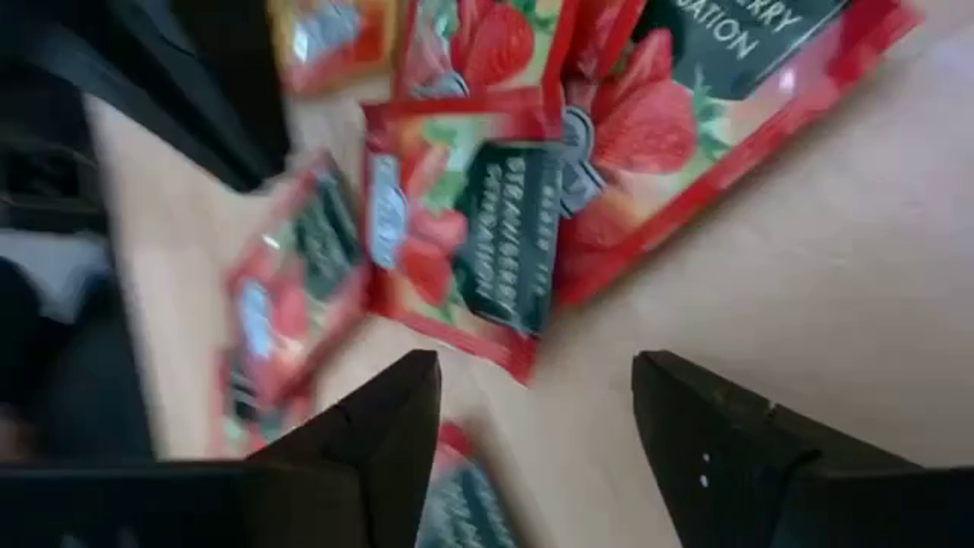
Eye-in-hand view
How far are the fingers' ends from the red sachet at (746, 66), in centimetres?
7.1 centimetres
